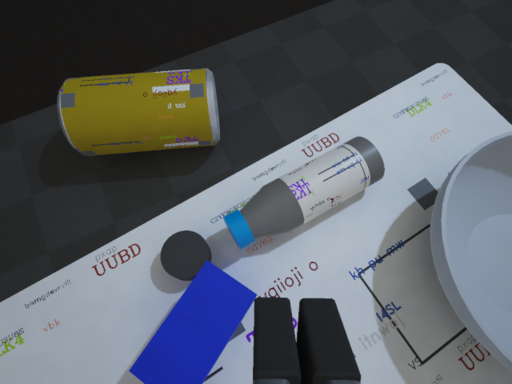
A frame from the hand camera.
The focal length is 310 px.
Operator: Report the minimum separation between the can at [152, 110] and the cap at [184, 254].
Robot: Approximately 0.074 metres.
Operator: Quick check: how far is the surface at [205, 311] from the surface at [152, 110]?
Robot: Approximately 0.155 metres.
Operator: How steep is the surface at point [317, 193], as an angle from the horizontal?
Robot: Approximately 26°.
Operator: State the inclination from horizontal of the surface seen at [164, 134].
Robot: Approximately 69°.
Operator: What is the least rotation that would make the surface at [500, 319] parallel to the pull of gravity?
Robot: Approximately 65°.
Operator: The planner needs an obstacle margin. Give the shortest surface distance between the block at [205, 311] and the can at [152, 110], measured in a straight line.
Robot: Approximately 0.104 metres.
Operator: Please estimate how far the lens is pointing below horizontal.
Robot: Approximately 69°.
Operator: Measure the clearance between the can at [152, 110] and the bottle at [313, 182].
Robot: Approximately 0.057 metres.
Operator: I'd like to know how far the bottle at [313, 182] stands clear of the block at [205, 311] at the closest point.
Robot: Approximately 0.022 metres.
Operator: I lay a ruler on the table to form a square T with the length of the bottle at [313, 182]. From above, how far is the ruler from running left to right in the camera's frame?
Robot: Approximately 58°.
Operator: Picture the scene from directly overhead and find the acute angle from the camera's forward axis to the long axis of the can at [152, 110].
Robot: Approximately 81°.
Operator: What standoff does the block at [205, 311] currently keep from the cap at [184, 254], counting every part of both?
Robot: Approximately 0.005 metres.
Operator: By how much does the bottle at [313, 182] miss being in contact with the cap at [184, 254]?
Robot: Approximately 0.021 metres.
